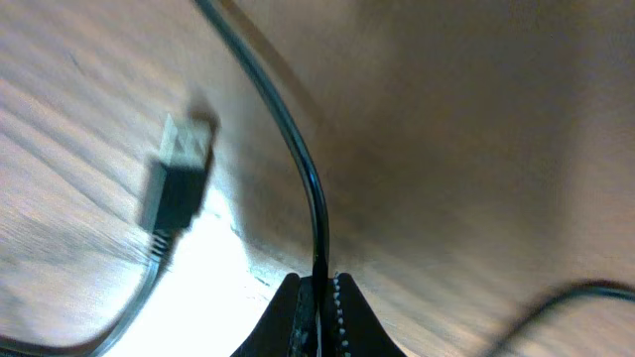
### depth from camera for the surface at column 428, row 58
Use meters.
0.095 m

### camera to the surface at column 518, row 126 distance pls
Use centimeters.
10.0 cm

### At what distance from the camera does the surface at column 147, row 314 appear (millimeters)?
108 mm

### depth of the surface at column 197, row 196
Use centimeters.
10.0 cm

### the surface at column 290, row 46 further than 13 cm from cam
No

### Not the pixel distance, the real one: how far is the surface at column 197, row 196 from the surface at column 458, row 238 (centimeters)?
8.5 cm

